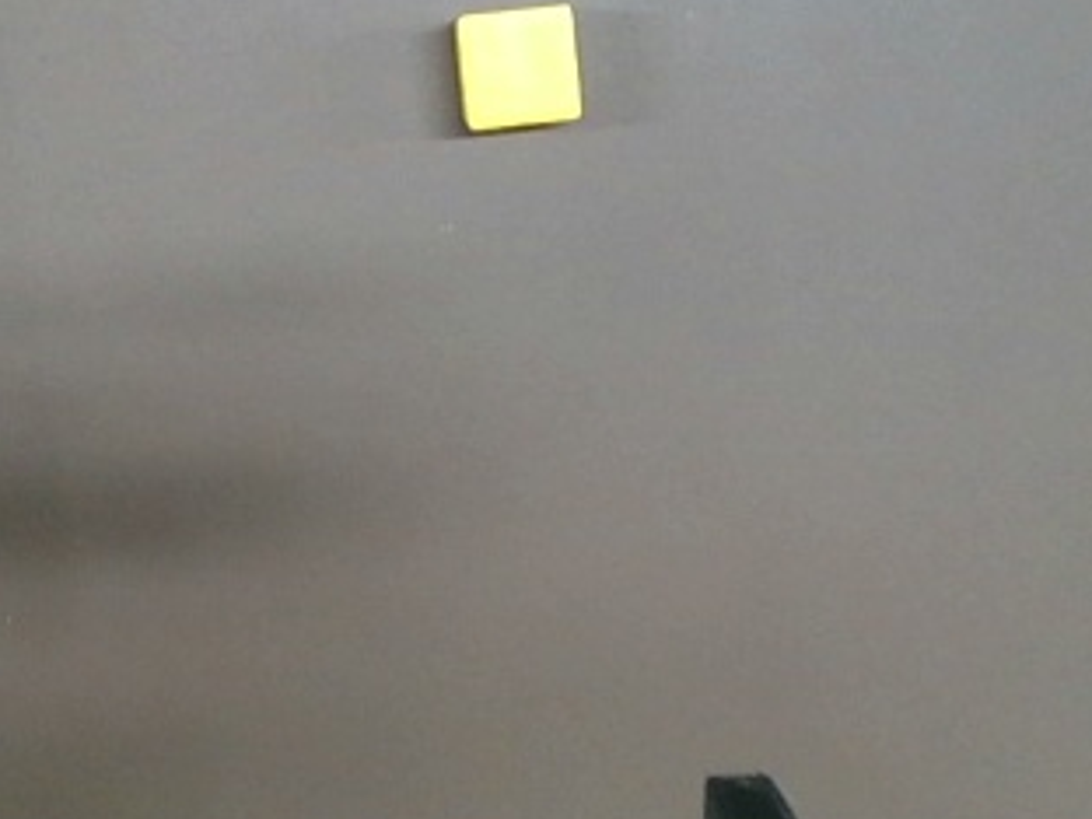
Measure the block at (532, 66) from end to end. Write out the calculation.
True size ≈ 5.2 cm
Edges: (458, 75), (576, 61)
Size in pixels = √((576 - 458)² + (75 - 61)²) = 119 px
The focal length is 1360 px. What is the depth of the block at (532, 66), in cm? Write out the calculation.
Distance = focal length · true size / size in pixels = 1360 · 5.2 / 119 = 59.4 cm
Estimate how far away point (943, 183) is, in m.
0.643
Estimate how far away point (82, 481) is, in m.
0.681
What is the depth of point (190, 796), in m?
0.712
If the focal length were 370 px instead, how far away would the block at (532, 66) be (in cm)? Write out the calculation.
Distance = focal length · true size / size in pixels = 370 · 5.2 / 119 = 16.2 cm
